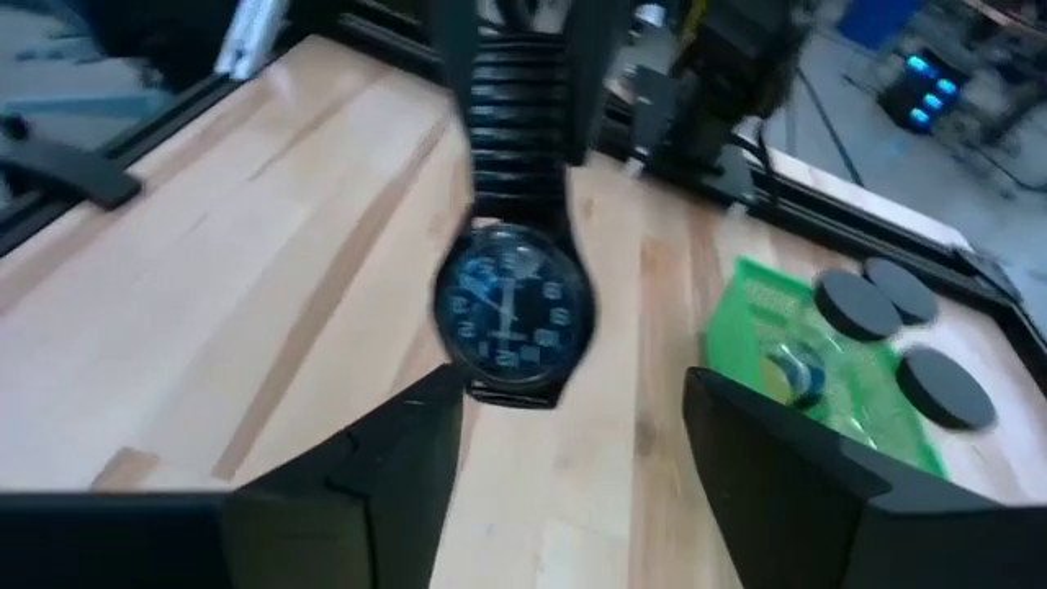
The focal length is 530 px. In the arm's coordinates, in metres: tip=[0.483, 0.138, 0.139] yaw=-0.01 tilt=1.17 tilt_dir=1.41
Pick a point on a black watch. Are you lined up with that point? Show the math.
Black watch: pixel (509, 311)
Where the gripper would land, going straight down: (563, 403)
Error right in the image ≈ -0.016 m
Error up in the image ≈ 0.011 m
Image right, in the arm's axes = (cos(yaw), sin(yaw)) = (cos(-0.01), sin(-0.01)) = (1.000, -0.010)
Image up, in the arm's axes = (-sin(yaw), cos(yaw)) = (0.010, 1.000)
Move = error right × image right + error up × image up = -0.016 × (1.000, -0.010) + 0.011 × (0.010, 1.000) = (-0.016, 0.011) m
New position = tip + move = (0.483, 0.138) + (-0.016, 0.011) = (0.467, 0.149) m
Length of the move = √((-0.016)² + 0.011²) = 0.019 m
Lined up (within 0.02 m)? 0.019 < 0.02, so yes
